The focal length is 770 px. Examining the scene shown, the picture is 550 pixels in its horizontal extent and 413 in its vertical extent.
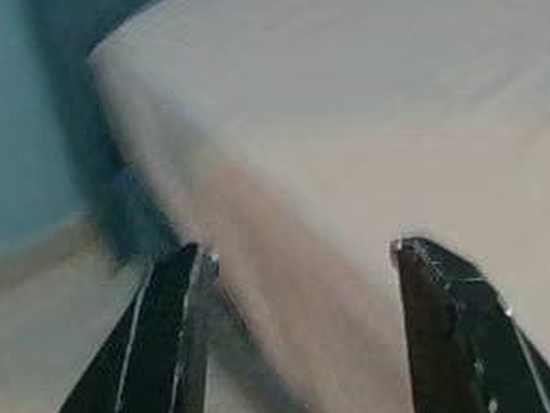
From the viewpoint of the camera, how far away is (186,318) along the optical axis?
0.088m

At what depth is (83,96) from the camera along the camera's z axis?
3.107 ft

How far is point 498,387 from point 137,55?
2.536 ft

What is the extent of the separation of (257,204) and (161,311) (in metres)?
0.555

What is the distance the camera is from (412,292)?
107mm

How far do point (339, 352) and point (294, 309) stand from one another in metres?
0.071

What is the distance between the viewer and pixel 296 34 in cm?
77.9

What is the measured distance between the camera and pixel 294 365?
0.688 m

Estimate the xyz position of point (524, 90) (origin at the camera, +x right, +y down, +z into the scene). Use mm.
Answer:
(229, -106, 696)

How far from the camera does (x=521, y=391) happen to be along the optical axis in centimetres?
7.9

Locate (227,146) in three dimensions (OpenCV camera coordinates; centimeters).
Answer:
(-4.3, -5.4, 68.4)

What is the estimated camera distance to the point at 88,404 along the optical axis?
7.8 cm

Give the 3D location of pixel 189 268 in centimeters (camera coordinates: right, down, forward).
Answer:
(-1.1, 0.8, 9.7)

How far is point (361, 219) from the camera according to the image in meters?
0.603

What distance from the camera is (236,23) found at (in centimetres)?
79.5

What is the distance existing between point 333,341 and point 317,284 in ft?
0.144
